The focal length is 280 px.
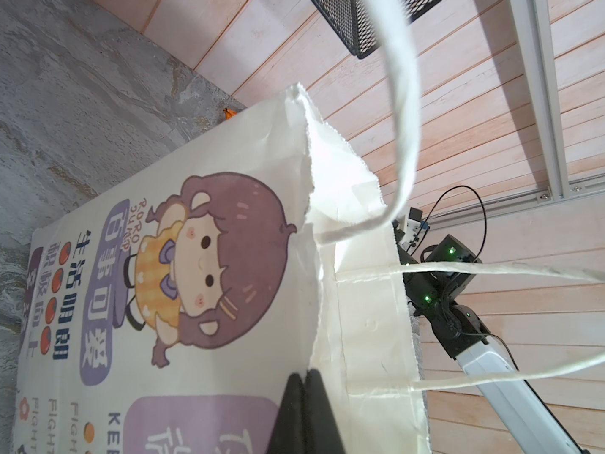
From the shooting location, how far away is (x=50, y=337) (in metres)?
0.19

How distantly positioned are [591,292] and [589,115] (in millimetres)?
374

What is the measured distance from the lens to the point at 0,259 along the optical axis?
236 mm

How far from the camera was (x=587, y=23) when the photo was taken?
354 mm

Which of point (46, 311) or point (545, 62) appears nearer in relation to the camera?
point (46, 311)

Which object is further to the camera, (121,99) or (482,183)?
(482,183)

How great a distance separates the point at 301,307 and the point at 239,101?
1.470ft

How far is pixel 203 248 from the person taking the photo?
0.373 ft

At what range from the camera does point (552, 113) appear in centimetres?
43.0

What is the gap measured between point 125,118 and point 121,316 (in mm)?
274

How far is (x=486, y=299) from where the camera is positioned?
75.3 cm

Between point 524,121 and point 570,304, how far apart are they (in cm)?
42.6

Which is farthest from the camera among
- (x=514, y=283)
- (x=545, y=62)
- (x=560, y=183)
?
(x=514, y=283)

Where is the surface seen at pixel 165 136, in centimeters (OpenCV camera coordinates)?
(-17.4, -10.7, 36.1)

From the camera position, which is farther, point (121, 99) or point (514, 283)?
point (514, 283)

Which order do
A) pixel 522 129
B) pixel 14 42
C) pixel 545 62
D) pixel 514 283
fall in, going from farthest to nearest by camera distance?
pixel 514 283, pixel 522 129, pixel 545 62, pixel 14 42

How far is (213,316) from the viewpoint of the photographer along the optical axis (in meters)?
0.10

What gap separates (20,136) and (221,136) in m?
0.27

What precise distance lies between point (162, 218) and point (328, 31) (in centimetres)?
34.0

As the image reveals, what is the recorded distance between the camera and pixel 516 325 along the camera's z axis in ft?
2.29

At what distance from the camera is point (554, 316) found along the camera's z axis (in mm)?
655

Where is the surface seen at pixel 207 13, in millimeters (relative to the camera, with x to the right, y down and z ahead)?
(-115, -243, 342)

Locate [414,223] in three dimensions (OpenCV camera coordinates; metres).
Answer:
(0.211, -0.006, 0.533)
